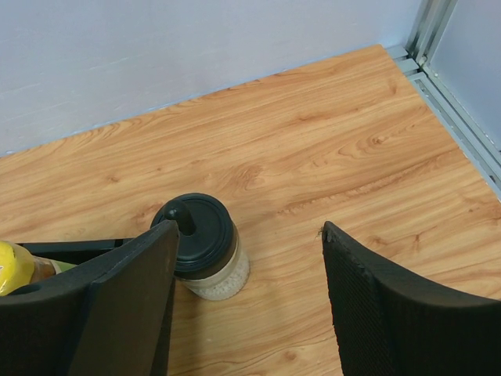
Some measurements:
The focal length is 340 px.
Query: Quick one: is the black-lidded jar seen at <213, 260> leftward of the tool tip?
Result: yes
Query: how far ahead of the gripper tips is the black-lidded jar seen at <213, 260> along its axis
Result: 3 centimeters
